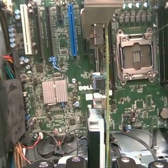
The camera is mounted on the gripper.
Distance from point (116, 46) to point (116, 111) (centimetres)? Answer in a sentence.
The vector from point (116, 111) to point (116, 46) has a length of 12.4 cm.
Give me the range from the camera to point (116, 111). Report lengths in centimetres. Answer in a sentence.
The scene depth at point (116, 111) is 36.9 cm.
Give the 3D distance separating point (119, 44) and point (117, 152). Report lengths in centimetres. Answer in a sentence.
In the real scene, point (119, 44) and point (117, 152) are separated by 25.9 cm, point to point.
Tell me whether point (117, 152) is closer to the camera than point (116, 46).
yes
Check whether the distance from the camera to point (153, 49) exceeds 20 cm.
yes
